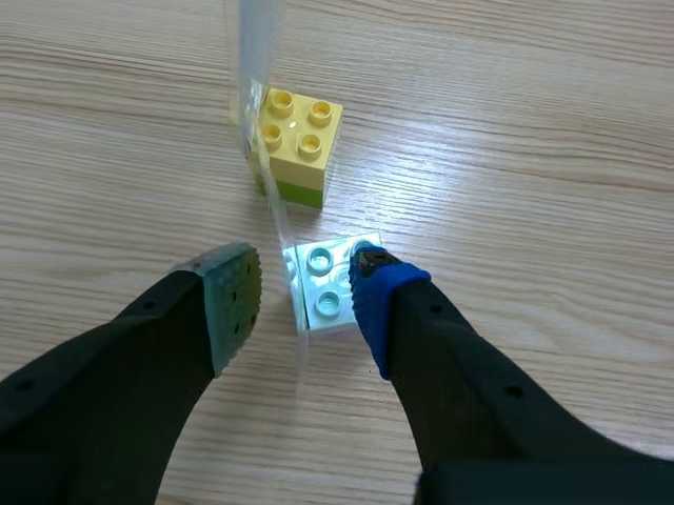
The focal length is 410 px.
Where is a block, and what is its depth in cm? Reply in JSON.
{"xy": [298, 123], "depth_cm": 17.3}
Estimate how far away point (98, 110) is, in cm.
22.1
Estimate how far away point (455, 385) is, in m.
0.07
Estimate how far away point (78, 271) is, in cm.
19.3
